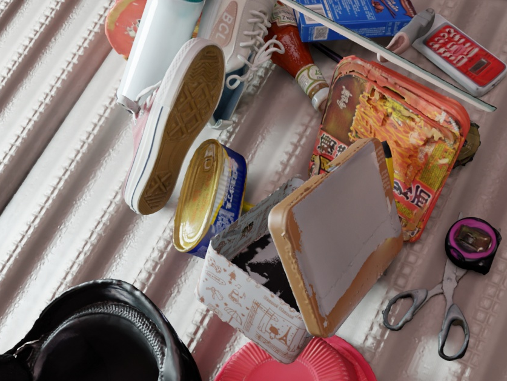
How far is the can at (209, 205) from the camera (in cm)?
68.9
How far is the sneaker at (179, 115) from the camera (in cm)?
69.2
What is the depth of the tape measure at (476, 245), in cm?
61.8
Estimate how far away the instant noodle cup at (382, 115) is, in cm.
63.5
